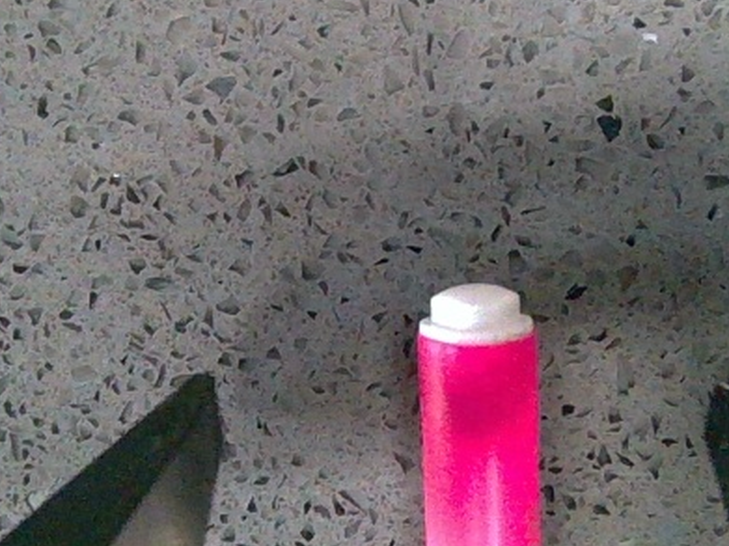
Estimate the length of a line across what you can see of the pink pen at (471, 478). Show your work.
Physical size ≈ 1.5 cm
Opposite edges: (424, 479), (538, 477)
Size in pixels = √((538 - 424)² + (479 - 477)²) = 114 px
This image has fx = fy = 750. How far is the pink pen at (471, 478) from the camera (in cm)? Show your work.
Distance = focal length · physical size / size in pixels = 750 · 1.5 / 114 = 9.9 cm
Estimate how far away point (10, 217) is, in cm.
10.8
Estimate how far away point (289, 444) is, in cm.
10.6
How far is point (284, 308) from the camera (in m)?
0.10
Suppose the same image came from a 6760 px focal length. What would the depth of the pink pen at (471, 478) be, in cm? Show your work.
Distance = focal length · physical size / size in pixels = 6760 · 1.5 / 114 = 88.9 cm
